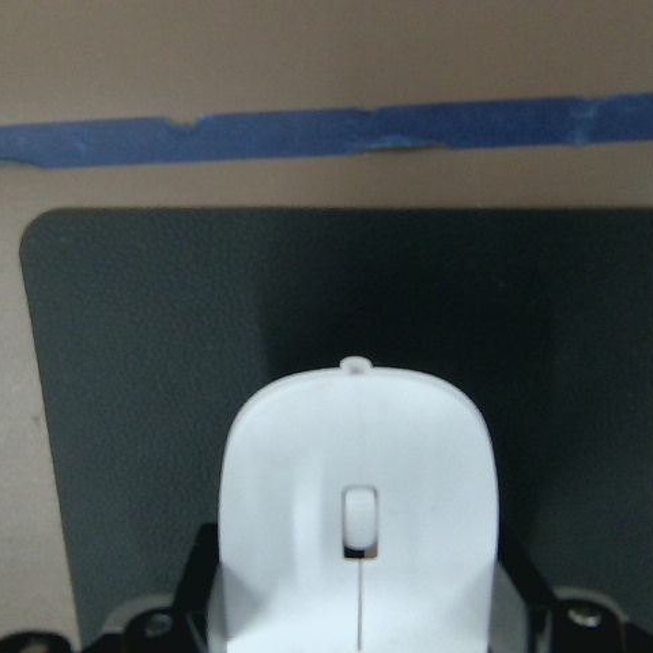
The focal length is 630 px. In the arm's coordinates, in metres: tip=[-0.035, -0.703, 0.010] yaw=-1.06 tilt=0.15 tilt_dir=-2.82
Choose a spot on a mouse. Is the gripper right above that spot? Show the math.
Mouse: pixel (359, 482)
Going straight down, the gripper lands at: (349, 554)
Error right in the picture ~ 0.001 m
Error up in the picture ~ 0.033 m
Picture right, in the arm's axes = (cos(yaw), sin(yaw)) = (cos(-1.06), sin(-1.06)) = (0.489, -0.872)
Picture up, in the arm's axes = (-sin(yaw), cos(yaw)) = (0.872, 0.489)
Move = error right * picture right + error up * picture up = 0.001 * (0.489, -0.872) + 0.033 * (0.872, 0.489) = (0.029, 0.015) m
Target = tip + move = (-0.035, -0.703) + (0.029, 0.015) = (-0.006, -0.688) m
Distance to move = sqrt(0.029**2 + 0.015**2) = 0.033 m
Lined up (within 0.02 m)? 0.033 >= 0.02, so no
